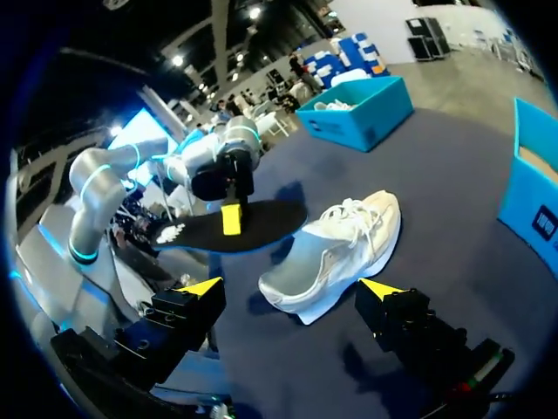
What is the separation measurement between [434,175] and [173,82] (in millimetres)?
7658

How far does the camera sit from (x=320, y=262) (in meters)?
0.26

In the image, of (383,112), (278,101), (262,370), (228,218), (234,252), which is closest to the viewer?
(234,252)

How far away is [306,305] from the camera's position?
260 millimetres

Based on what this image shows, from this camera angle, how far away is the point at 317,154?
645 millimetres

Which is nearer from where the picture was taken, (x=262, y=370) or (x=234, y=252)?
(x=234, y=252)

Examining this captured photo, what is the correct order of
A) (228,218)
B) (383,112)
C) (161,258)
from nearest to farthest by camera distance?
1. (228,218)
2. (383,112)
3. (161,258)

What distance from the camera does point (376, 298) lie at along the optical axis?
0.283ft

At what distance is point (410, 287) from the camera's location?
23.2 centimetres

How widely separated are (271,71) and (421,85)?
5375 millimetres

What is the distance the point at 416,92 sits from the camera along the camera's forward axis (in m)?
1.87

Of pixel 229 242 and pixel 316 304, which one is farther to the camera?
pixel 316 304

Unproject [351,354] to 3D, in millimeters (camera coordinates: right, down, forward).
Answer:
(95, 219, 214)

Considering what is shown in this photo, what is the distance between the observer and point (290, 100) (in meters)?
4.55

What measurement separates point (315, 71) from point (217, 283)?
505.9cm

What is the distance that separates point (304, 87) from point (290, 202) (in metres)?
5.53

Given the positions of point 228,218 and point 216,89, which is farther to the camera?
point 216,89

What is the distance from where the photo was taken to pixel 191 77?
451.0cm

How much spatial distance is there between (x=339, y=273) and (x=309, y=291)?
50mm

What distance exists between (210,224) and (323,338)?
26.1 cm

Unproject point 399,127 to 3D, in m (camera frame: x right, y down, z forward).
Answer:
(0.355, -0.284, 0.476)

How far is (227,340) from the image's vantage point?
0.35 meters

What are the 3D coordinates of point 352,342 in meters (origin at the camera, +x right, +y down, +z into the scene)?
(0.098, 0.203, 0.228)
